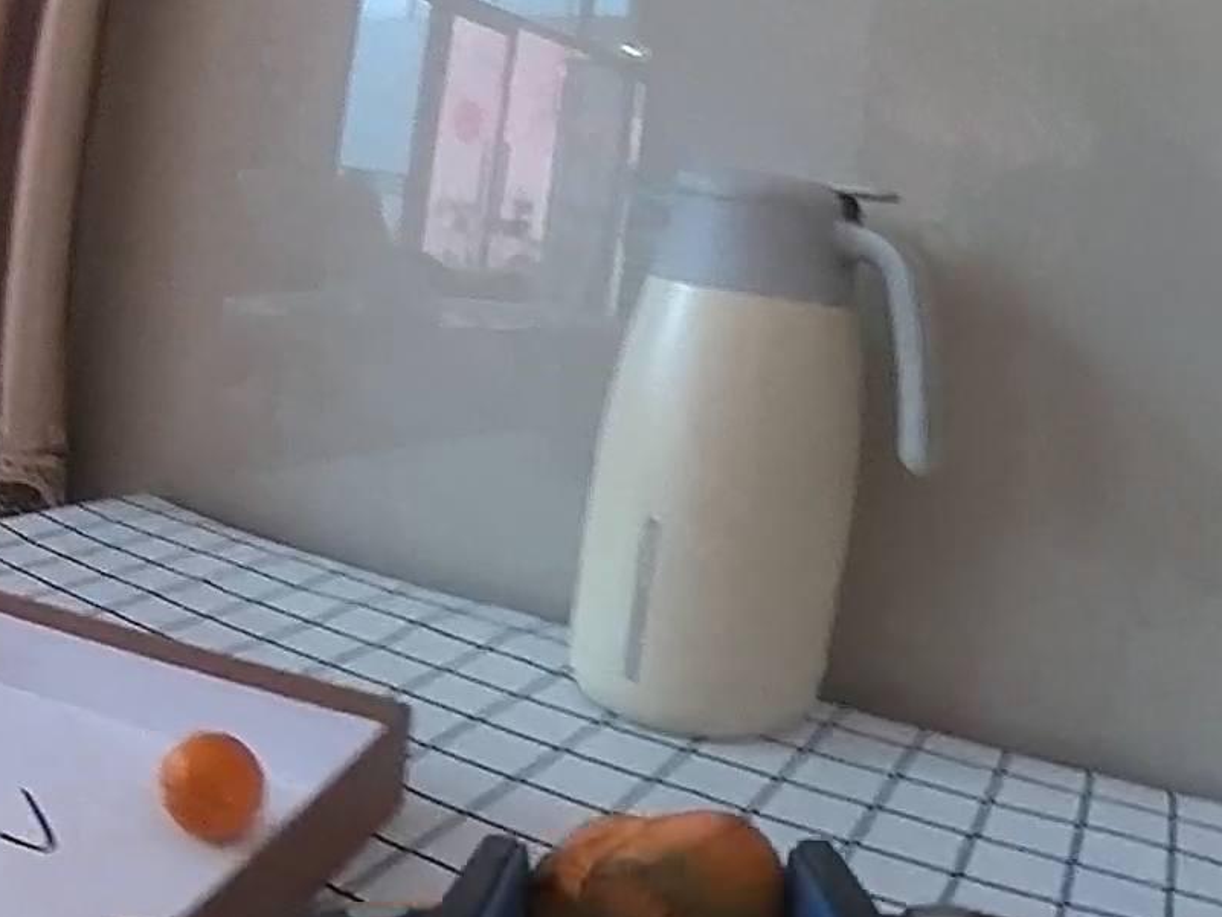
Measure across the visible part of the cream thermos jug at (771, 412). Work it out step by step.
Real span ≈ 27.2 cm
Edges: (700, 734), (822, 185)
Span in the image = √((822 − 700)² + (734 − 185)²) = 562 px
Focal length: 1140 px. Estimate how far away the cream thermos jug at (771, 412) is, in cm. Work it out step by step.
Distance from the camera = focal length × real span / span in the image = 1140 × 27.2 / 562 = 55.2 cm
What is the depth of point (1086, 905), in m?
0.448
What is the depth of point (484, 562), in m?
0.738
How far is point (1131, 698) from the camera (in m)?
0.585
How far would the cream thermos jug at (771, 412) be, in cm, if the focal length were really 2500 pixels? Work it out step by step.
Distance from the camera = focal length × real span / span in the image = 2500 × 27.2 / 562 = 121.0 cm
